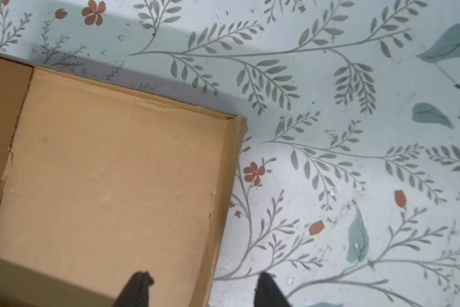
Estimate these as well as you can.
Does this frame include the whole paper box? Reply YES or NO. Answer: YES.
